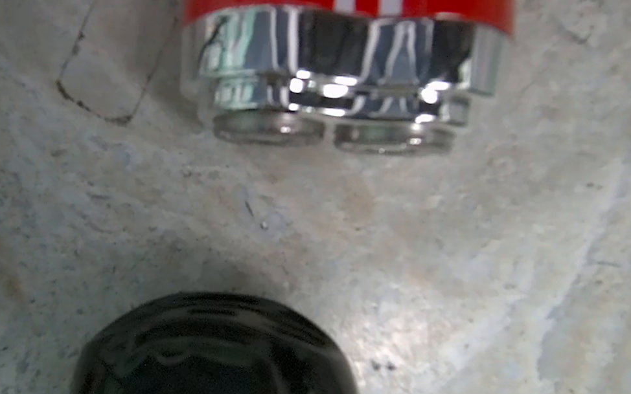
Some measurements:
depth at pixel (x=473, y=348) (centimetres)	11.2
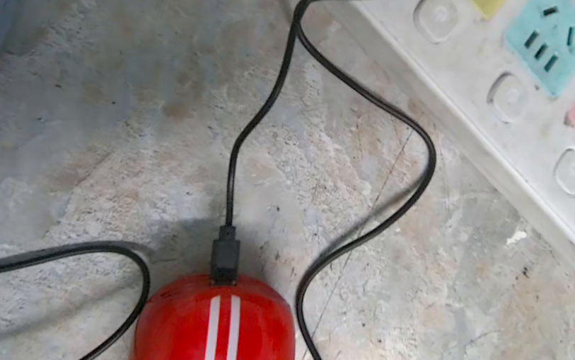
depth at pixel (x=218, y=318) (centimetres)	16.2
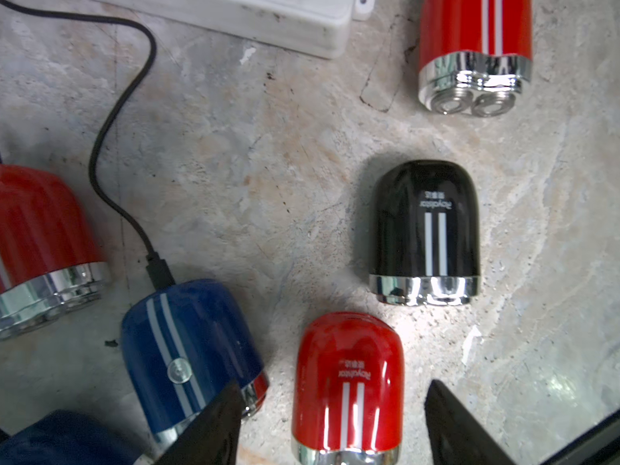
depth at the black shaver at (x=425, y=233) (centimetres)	12.2
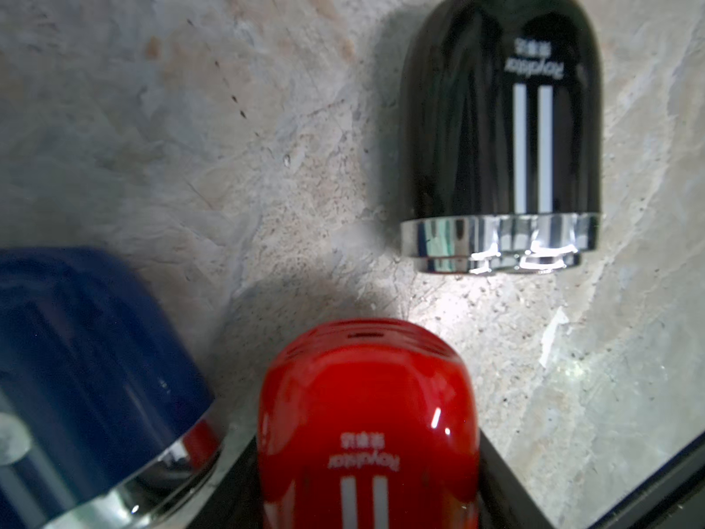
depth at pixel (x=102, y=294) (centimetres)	7.2
